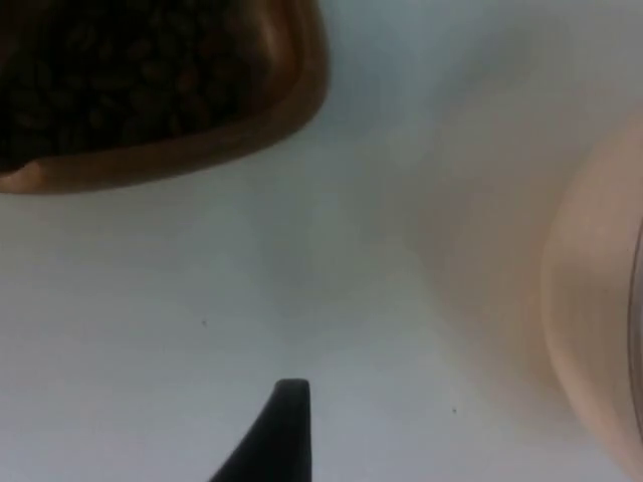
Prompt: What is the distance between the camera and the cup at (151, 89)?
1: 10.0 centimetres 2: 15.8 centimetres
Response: 2

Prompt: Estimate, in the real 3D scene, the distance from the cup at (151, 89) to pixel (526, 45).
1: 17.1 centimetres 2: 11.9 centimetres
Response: 2

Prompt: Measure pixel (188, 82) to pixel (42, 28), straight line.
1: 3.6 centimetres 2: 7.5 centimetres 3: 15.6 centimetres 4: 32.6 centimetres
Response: 1

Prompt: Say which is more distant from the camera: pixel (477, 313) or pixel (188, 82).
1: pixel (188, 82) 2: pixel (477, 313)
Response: 2

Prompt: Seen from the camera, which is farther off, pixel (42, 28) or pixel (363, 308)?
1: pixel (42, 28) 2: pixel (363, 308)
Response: 2

